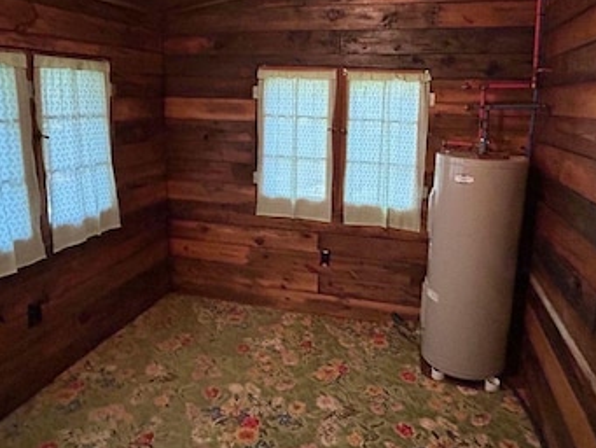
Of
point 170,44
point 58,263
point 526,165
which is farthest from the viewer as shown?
point 170,44

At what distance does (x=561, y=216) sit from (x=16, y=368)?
2.71 meters

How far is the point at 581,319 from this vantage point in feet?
5.56

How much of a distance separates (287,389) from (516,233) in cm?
148

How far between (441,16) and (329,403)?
2.32 metres

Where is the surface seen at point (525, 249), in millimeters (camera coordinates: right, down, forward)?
(1279, 130, 2578)

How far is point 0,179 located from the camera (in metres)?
2.25

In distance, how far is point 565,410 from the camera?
1.87 metres

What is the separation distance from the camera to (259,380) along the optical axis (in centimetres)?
273

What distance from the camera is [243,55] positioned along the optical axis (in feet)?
10.3

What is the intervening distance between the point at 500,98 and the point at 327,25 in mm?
1194

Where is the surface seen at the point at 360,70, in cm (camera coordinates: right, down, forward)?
(42, -101, 293)

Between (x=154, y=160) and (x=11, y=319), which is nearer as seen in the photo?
(x=11, y=319)

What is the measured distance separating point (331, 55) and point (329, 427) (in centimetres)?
217

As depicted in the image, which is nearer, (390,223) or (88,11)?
(88,11)

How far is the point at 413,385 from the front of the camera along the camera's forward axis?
2.67 m

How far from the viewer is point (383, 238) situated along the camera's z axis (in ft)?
10.5

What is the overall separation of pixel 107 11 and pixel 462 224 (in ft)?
7.90

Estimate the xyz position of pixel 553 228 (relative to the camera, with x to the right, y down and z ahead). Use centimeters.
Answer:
(119, 1, 212)

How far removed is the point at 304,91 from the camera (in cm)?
307

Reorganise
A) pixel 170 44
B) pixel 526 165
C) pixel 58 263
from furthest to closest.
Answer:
pixel 170 44
pixel 58 263
pixel 526 165

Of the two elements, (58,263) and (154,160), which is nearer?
(58,263)

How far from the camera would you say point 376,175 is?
10.1ft
